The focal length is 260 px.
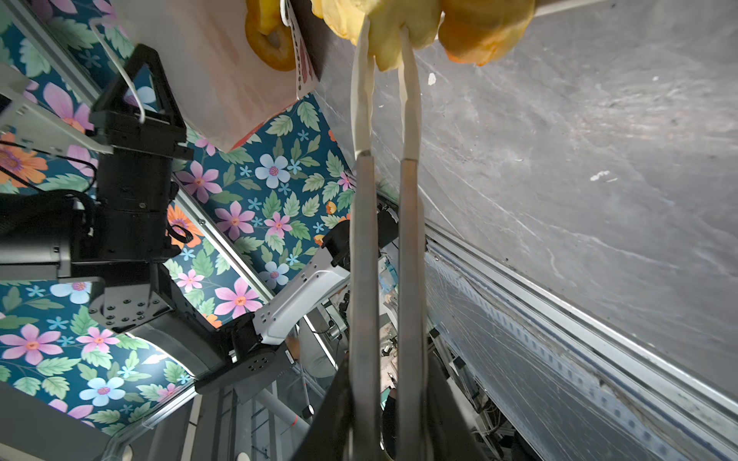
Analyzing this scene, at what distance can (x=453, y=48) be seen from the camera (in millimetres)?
131

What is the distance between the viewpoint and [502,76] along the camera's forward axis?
169 mm

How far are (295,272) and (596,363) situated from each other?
0.771 m

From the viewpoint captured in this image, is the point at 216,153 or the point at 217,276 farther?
the point at 217,276

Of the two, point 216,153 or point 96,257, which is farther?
point 216,153

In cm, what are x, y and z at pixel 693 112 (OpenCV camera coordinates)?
(12.4, -4.2, 10.4)

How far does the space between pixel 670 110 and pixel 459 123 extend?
13.7 cm

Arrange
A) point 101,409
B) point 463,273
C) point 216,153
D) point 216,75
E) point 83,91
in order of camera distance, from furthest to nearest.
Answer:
1. point 101,409
2. point 216,153
3. point 83,91
4. point 463,273
5. point 216,75

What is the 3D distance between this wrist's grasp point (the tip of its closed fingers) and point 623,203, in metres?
0.157

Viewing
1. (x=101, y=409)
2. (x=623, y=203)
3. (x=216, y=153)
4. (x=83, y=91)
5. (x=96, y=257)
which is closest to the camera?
(x=623, y=203)

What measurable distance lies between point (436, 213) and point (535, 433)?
480mm

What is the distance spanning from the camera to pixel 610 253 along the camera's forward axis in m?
0.171

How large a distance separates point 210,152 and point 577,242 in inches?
29.82

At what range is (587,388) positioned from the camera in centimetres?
26.9

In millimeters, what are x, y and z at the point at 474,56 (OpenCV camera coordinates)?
(44, -78, 130)

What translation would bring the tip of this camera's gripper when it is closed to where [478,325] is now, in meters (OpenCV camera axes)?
(0.164, 0.121, 0.365)

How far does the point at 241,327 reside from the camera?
1.553 ft

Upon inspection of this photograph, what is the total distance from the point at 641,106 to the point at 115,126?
15.08 inches

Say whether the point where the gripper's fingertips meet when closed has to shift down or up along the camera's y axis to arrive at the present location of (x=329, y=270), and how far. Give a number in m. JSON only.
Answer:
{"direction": "down", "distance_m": 0.031}

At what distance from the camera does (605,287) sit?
7.43 inches

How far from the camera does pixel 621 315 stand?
0.190 metres

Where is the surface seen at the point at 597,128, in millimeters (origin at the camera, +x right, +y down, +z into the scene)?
(112, -47, 137)

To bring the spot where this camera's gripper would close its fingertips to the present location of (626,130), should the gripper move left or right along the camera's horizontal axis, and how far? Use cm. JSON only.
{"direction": "right", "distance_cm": 11.9}

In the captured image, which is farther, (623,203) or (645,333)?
(645,333)

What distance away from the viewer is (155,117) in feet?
0.881

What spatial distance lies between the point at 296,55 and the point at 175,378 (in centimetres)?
92.2

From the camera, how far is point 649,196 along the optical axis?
13.4 centimetres
